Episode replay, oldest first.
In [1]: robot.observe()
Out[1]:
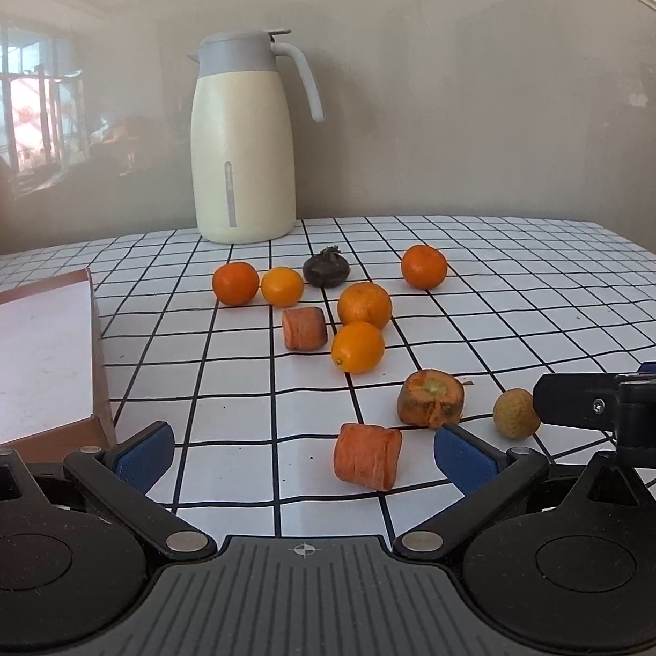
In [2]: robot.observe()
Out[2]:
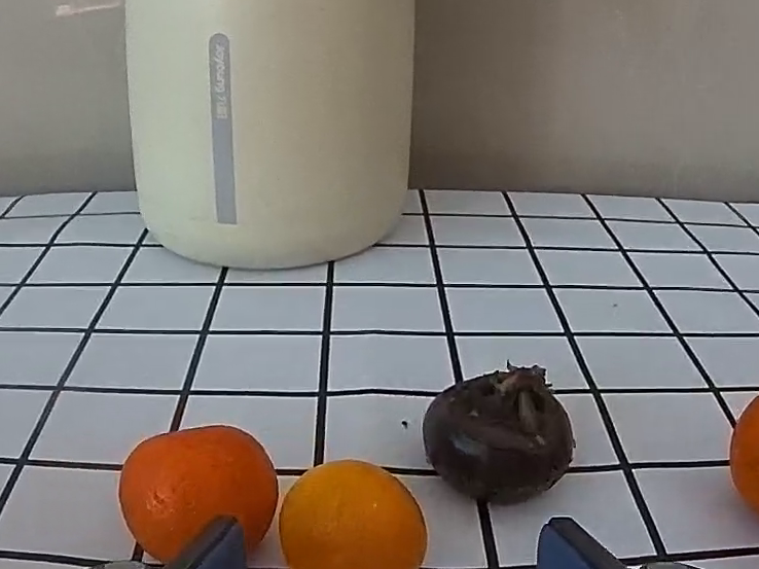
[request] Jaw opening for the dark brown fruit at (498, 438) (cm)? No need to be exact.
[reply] 4 centimetres
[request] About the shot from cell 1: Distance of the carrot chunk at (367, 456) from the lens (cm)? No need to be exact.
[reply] 16 centimetres
